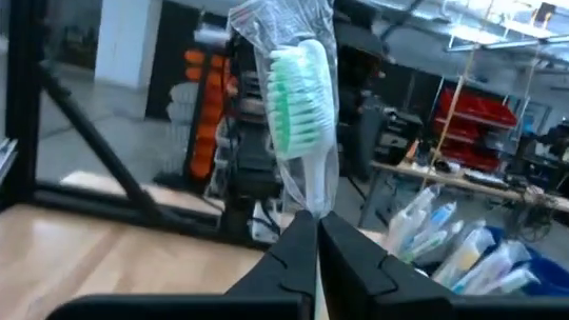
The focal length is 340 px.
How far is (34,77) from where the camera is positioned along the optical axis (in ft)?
1.645

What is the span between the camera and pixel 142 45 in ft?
15.730

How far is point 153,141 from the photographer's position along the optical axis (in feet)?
12.727

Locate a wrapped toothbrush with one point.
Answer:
(298,101)

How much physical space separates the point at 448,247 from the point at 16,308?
1.672 feet

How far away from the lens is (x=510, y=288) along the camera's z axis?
38.7cm

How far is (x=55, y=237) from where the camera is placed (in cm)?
49.5

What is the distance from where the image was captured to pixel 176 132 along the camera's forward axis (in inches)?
106.16

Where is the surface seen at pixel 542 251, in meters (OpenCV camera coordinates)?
(2.575, 0.911, 3.382)

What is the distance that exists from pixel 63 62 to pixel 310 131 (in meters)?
5.990

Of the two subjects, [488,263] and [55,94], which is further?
[55,94]

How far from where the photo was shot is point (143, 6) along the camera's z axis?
4.684m

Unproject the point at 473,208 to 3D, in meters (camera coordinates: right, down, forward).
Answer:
(2.311, 0.599, 4.157)

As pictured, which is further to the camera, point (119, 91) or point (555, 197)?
point (119, 91)

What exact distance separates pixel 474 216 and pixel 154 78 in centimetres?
430.9

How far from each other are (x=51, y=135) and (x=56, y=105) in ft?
10.876

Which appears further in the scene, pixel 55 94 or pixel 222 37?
pixel 222 37

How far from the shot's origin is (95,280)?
43.0 cm
